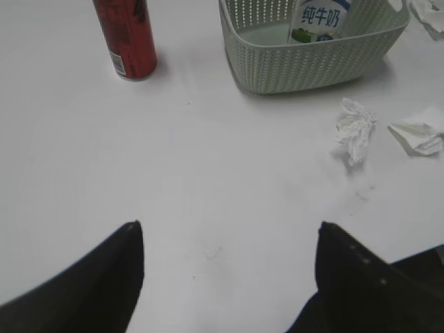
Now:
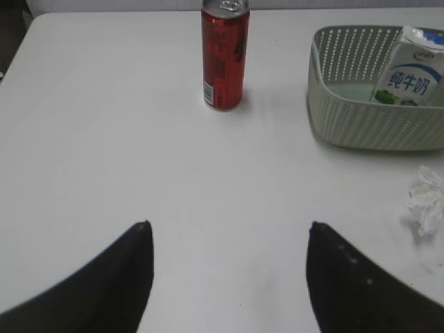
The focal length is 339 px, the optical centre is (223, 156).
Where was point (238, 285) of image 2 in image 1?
[190, 257]
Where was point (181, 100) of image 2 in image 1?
[91, 76]
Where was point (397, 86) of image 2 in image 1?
[310, 21]
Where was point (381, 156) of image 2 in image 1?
[306, 96]
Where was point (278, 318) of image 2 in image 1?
[234, 278]
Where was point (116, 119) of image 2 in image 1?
[20, 112]
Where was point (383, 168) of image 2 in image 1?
[310, 108]
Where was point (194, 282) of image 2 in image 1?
hidden
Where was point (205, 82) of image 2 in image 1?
[110, 52]
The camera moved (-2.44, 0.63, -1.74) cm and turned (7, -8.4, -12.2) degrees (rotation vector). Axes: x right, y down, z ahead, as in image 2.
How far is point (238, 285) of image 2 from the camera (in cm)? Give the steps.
Match in image 1: (190, 257)
Lens distortion: small
Corrected for the turn = (190, 257) rotated by (-7, 8.4, 12.2) degrees = (213, 298)
Parallax in x = 213 - 238 = -25 px
Pixels from centre = 213 - 223 = -10 px
Depth = (focal length × move right - pixels from centre × move ahead) / parallax = (339 × (-2.44) - (-10) × (-1.74)) / (-25) = (-827.16 - 17.4) / (-25) = -844.56 / (-25) = 33.8 cm
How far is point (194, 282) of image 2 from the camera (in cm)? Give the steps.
Match in image 1: hidden, so can't triangulate
Depth by eye ≈ 34.5 cm
